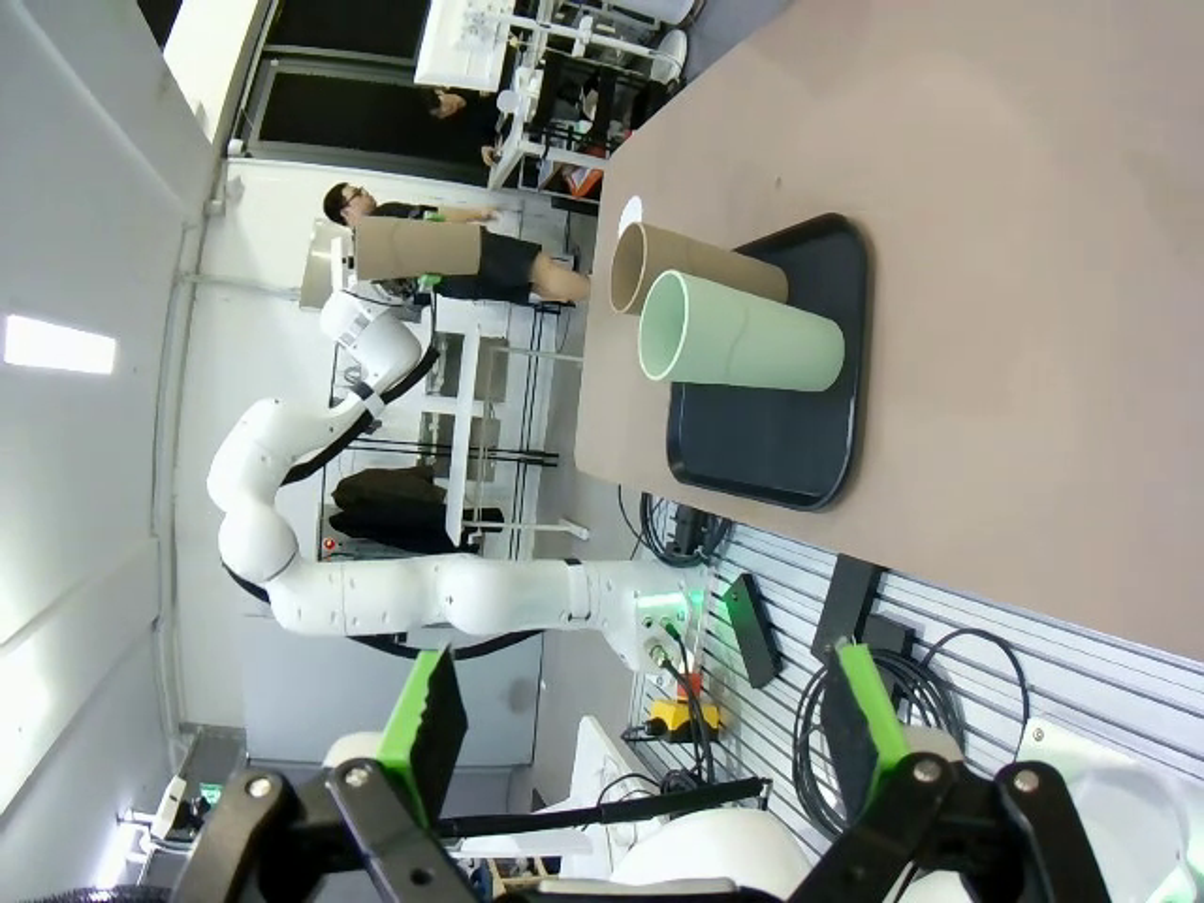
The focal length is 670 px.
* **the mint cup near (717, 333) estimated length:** 17.1cm
